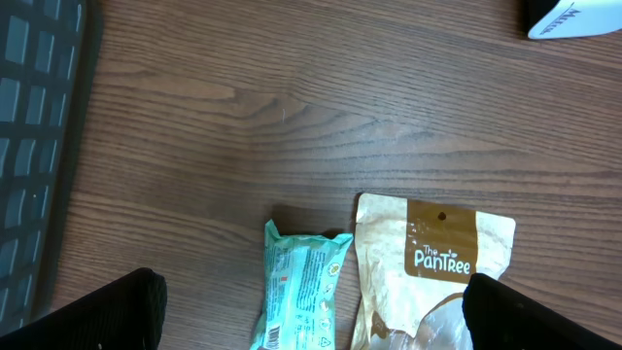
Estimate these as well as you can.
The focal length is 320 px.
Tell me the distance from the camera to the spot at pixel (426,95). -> The spot at pixel (426,95) sits about 291 mm away.
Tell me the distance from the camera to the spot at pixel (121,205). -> The spot at pixel (121,205) sits about 291 mm away.
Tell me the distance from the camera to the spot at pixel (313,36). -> The spot at pixel (313,36) sits about 286 mm away.
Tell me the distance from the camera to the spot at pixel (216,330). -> The spot at pixel (216,330) sits about 301 mm away.
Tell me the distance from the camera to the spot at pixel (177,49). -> The spot at pixel (177,49) sits about 284 mm away.
